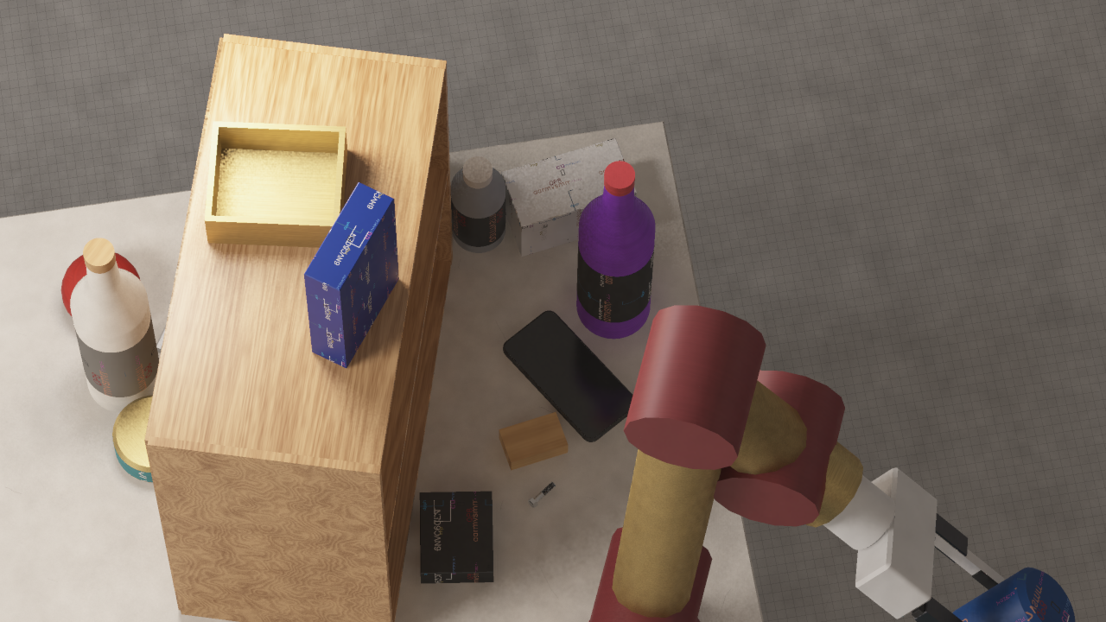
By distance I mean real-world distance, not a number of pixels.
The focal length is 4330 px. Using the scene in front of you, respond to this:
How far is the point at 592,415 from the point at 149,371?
1.476 ft

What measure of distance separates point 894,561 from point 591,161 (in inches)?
29.56

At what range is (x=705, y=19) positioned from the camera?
552.6 centimetres

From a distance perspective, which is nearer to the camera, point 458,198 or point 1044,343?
point 458,198

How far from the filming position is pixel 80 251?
447.1 cm

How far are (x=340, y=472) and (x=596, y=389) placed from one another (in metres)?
0.549

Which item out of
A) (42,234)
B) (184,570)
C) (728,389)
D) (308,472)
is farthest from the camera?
(42,234)

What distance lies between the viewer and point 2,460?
4.374 m

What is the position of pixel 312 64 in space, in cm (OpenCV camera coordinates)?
(-22.6, -23.2, 407.5)

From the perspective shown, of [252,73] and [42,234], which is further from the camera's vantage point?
[42,234]

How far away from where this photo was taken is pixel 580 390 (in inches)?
173.29

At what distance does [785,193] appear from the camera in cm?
542.4

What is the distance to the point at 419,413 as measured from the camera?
4.389 m

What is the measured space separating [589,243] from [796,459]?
0.543 meters

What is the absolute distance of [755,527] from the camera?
17.177ft

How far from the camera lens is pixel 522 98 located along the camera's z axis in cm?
547.7

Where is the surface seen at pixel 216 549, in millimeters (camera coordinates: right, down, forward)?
(-321, 228, 4130)
